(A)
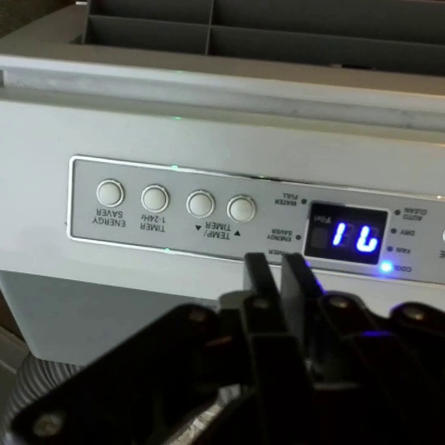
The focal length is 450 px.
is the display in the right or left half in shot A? Right.
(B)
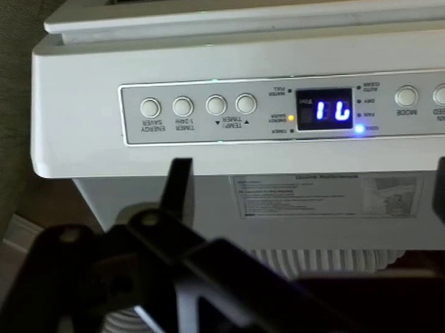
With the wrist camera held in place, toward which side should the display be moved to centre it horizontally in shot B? Left.
